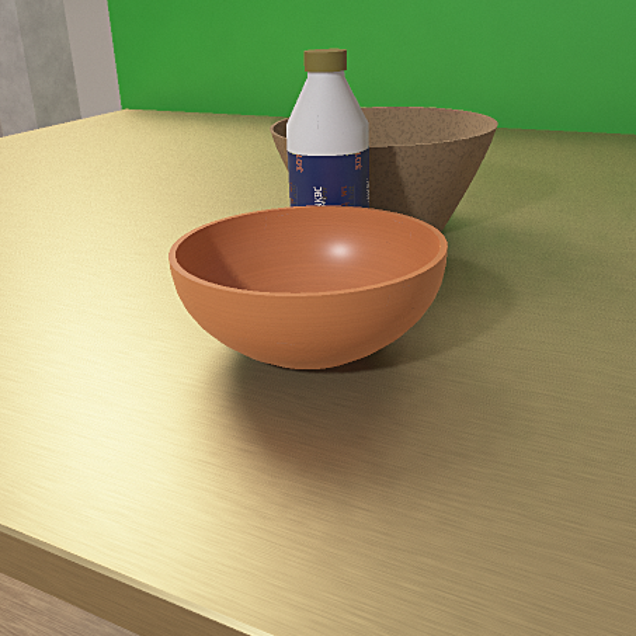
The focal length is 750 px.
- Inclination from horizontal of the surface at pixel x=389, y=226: 85 degrees
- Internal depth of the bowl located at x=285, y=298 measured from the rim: 59 mm
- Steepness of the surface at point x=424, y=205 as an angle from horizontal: 63 degrees
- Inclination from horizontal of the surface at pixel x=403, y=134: 68 degrees
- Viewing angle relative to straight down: 66 degrees
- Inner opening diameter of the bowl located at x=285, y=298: 157 mm
